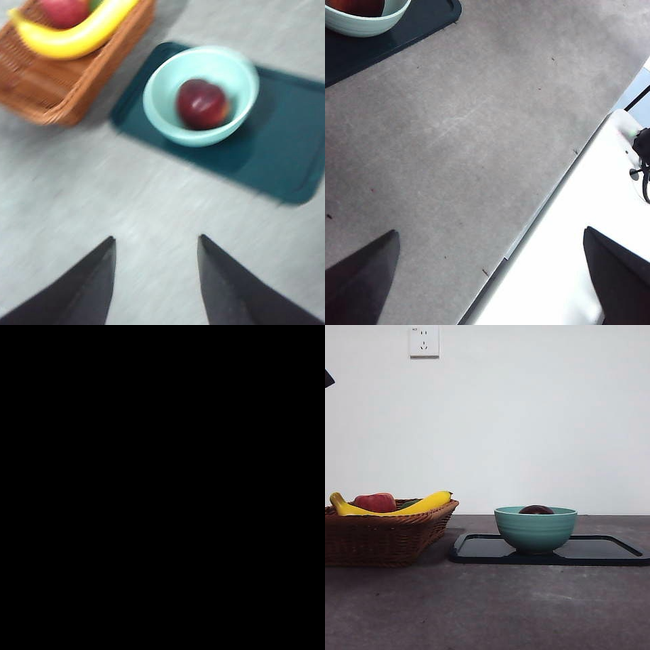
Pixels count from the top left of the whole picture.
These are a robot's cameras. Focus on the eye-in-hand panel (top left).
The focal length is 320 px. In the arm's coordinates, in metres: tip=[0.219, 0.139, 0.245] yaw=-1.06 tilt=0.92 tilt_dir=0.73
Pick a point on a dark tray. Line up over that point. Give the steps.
Dark tray: at (291, 149)
Spot straight below the gripper: (214, 310)
Gap right in the image ≈ 0.098 m
Gap up in the image ≈ 0.163 m
Image right, in the arm's axes = (cos(yaw), sin(yaw)) = (cos(-1.06), sin(-1.06)) = (0.489, -0.872)
Image up, in the arm's axes = (-sin(yaw), cos(yaw)) = (0.872, 0.489)
Move = gap right × image right + gap up × image up = 0.098 × (0.489, -0.872) + 0.163 × (0.872, 0.489) = (0.190, -0.006) m
Goal = tip + move = (0.219, 0.139) + (0.190, -0.006) = (0.409, 0.133) m
Distance to move = √(0.190² + (-0.006)²) = 0.190 m
Lined up already (within 0.02 m)? 0.190 ≥ 0.02, so no
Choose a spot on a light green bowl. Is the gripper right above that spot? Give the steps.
Light green bowl: at (165, 92)
Spot straight below the gripper: (214, 310)
Gap right in the image ≈ -0.036 m
Gap up in the image ≈ 0.240 m
Image right, in the arm's axes = (cos(yaw), sin(yaw)) = (cos(-1.06), sin(-1.06)) = (0.489, -0.872)
Image up, in the arm's axes = (-sin(yaw), cos(yaw)) = (0.872, 0.489)
Move = gap right × image right + gap up × image up = -0.036 × (0.489, -0.872) + 0.240 × (0.872, 0.489) = (0.192, 0.149) m
Goal = tip + move = (0.219, 0.139) + (0.192, 0.149) = (0.411, 0.288) m
Distance to move = √(0.192² + 0.149²) = 0.243 m
Lined up (within 0.02 m)? 0.243 ≥ 0.02, so no
